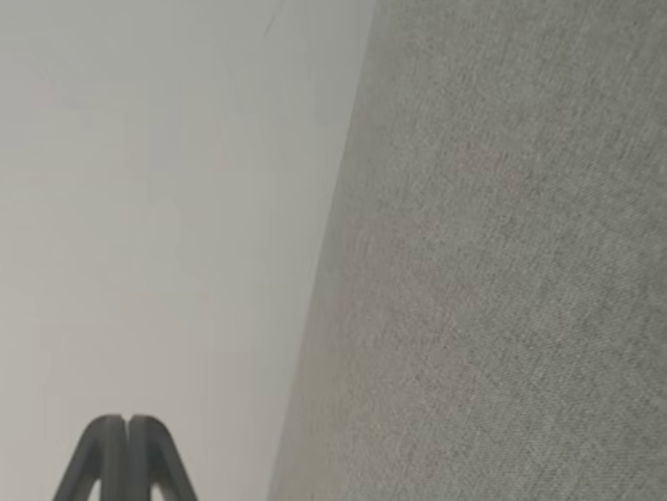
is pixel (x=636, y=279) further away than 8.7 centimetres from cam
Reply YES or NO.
YES.
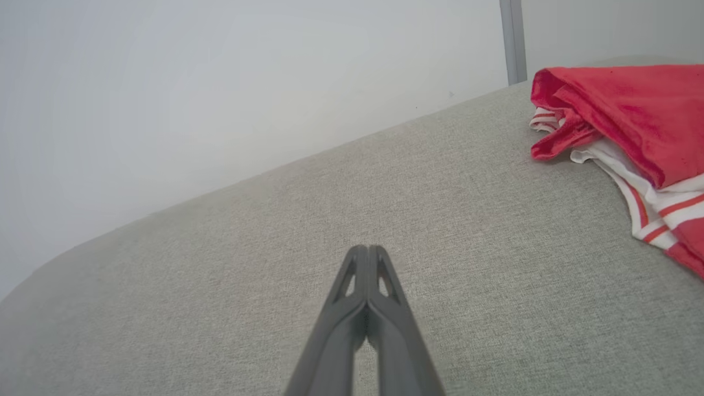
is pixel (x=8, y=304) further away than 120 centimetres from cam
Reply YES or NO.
NO.
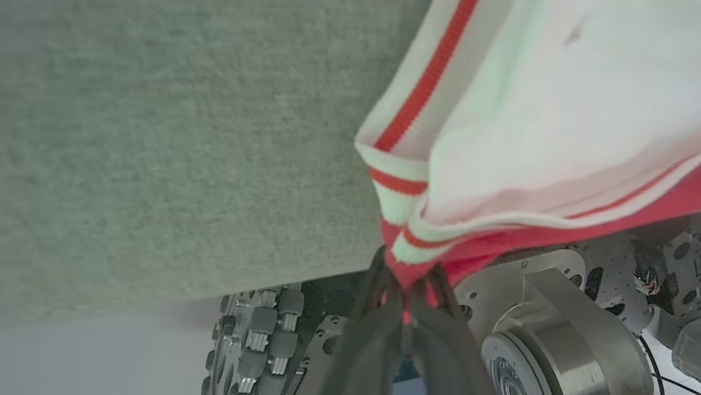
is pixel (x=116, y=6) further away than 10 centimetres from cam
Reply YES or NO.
NO.
